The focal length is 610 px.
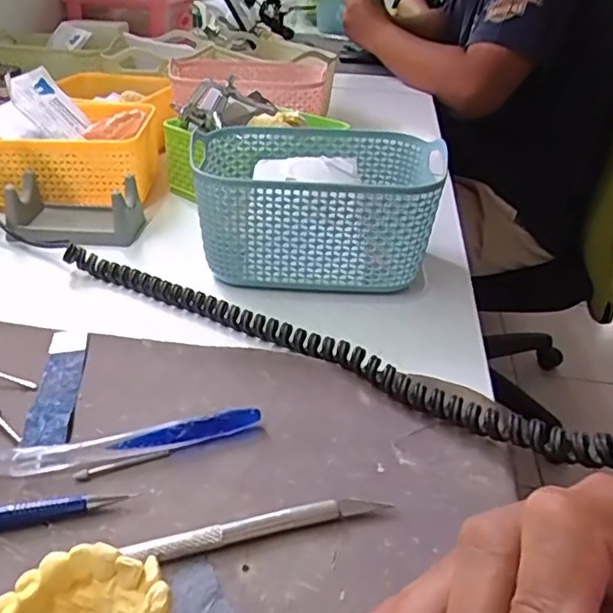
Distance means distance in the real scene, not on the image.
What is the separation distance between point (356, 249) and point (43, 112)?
326mm

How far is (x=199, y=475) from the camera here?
0.908ft

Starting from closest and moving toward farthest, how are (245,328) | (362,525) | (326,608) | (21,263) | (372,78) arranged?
1. (326,608)
2. (362,525)
3. (245,328)
4. (21,263)
5. (372,78)

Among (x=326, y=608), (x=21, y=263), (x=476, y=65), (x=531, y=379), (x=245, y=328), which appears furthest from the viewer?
(x=531, y=379)

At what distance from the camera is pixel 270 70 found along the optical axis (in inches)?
28.06

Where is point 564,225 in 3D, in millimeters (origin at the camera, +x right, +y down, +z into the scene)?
(518, -164, 1246)

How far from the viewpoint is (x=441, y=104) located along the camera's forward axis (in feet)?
3.218

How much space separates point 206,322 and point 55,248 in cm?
14.6

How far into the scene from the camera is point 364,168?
1.581ft

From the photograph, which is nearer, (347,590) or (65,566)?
(65,566)

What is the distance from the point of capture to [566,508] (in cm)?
14.7

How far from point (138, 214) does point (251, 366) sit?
0.697ft

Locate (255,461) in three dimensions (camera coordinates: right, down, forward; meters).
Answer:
(-0.024, 0.071, 0.287)

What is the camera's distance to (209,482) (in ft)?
0.899

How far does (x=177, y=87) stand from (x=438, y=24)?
1035 millimetres

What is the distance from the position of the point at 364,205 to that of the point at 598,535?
0.863ft

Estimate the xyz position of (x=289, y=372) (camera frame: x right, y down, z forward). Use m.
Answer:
(-0.009, 0.036, 0.338)

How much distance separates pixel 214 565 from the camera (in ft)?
0.781

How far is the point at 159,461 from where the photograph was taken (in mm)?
282

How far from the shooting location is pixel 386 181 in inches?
19.04

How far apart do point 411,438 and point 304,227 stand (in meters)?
0.151

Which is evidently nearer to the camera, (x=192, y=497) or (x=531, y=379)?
(x=192, y=497)

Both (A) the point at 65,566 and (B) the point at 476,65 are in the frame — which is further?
(B) the point at 476,65
